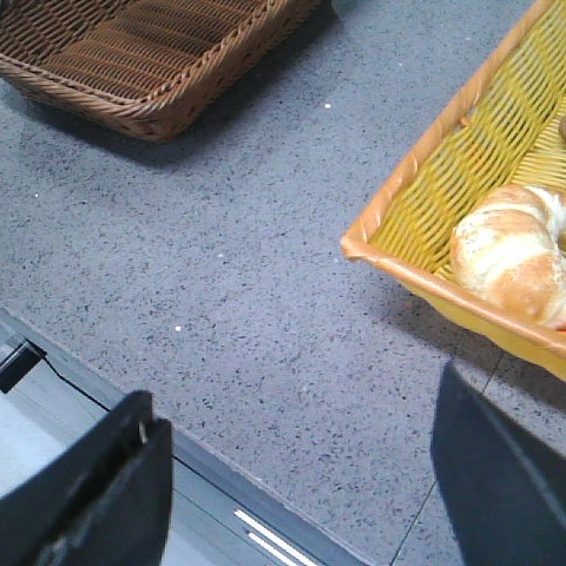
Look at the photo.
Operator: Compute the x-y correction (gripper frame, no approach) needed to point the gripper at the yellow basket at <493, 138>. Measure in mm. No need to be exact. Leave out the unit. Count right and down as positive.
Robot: (+137, -14)
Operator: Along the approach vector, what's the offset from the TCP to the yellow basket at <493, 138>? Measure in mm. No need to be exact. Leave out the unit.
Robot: 310
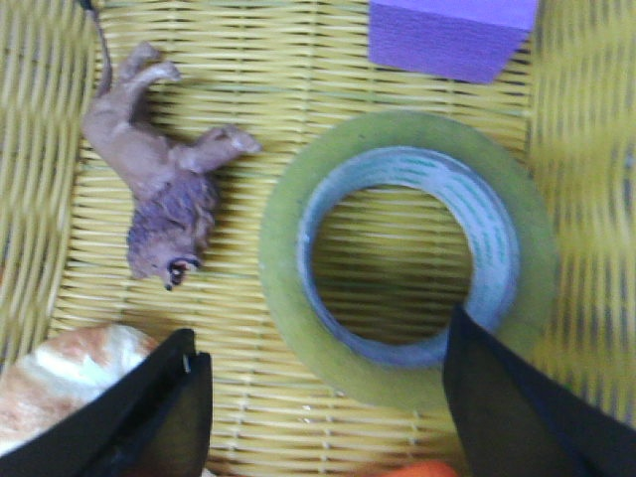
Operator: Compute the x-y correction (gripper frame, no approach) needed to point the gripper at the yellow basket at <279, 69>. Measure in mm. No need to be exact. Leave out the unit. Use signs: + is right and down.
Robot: (-22, -58)
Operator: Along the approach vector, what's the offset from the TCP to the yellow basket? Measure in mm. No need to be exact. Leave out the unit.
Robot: 164
